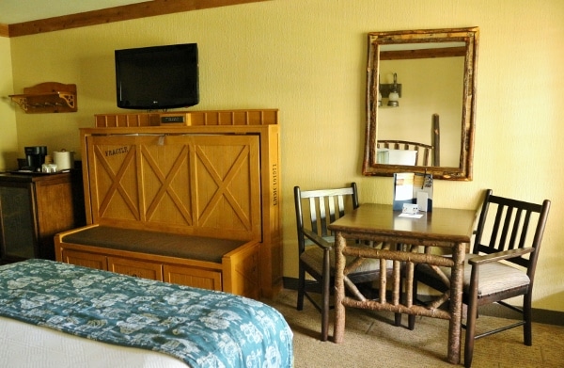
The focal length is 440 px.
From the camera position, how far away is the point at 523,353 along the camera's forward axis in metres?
2.58

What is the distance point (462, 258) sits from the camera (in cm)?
238

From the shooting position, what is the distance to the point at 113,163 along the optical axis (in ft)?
12.5

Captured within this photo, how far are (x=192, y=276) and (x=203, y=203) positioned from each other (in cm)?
65

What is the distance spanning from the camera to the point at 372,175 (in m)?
3.27

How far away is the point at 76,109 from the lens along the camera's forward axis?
4.30 m

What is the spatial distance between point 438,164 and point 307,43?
52.5 inches

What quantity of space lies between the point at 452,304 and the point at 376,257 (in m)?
0.48

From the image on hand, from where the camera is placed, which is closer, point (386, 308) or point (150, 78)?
point (386, 308)

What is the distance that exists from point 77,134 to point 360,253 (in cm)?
321

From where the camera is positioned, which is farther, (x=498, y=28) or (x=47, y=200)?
(x=47, y=200)

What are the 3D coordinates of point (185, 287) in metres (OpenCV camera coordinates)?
(-0.44, 0.48, 2.01)

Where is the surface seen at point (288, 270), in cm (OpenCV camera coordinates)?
(5, 72, 361)

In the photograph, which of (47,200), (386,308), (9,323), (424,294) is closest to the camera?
(9,323)

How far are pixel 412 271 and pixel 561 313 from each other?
127 cm

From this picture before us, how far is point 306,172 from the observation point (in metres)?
3.47

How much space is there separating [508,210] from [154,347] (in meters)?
2.35

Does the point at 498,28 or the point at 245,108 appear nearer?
the point at 498,28

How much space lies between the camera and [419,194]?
2926mm

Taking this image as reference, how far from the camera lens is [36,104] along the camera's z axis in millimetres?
4477

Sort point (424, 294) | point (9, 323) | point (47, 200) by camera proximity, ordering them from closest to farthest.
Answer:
1. point (9, 323)
2. point (424, 294)
3. point (47, 200)

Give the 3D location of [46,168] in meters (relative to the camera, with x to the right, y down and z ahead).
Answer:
(-2.20, -0.14, 4.07)

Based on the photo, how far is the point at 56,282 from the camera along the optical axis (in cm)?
206
